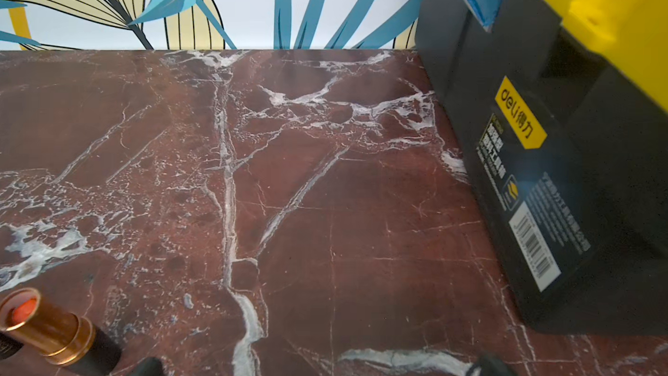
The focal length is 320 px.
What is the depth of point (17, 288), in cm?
19.8
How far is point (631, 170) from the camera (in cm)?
10.7
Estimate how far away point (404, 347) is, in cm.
17.7
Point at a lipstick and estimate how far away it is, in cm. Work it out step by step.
Pixel: (72, 343)
Endpoints: (1, 301), (114, 367)
Span in pixels = sqrt((114 - 1)^2 + (367 - 301)^2) = 131 px
Physical span ≈ 6.3 cm
Distance = focal length * physical span / span in pixels = 320 * 6.3 / 131 = 15.4 cm
